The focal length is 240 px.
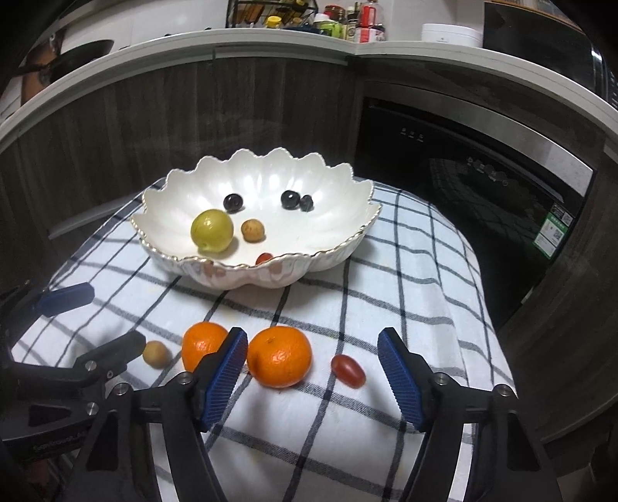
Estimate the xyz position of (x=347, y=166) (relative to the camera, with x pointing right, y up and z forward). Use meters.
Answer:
(0.049, 0.141, 0.317)

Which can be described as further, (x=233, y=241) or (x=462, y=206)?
(x=462, y=206)

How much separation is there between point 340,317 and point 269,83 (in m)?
0.572

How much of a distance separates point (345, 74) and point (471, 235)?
1.784 feet

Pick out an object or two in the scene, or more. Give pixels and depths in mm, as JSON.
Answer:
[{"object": "cherry tomato", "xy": [348, 370], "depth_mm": 159}, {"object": "white scalloped bowl", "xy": [251, 278], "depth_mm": 177}]

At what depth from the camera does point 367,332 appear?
199 mm

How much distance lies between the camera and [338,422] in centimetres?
13.9

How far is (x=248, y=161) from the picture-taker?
1.161 feet

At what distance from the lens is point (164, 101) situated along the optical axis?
36.9cm

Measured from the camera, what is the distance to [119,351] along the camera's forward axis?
3.75 inches

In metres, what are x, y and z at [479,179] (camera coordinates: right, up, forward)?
(0.313, 0.161, 0.344)

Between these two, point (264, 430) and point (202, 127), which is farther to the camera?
point (202, 127)

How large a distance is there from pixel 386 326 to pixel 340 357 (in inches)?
2.39

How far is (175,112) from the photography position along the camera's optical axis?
1.323 ft

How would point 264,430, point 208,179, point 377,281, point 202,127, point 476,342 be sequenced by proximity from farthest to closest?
point 202,127 > point 208,179 > point 377,281 > point 476,342 > point 264,430

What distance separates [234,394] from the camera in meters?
0.149

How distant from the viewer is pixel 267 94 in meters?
0.475

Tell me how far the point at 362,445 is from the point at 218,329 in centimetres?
12.9
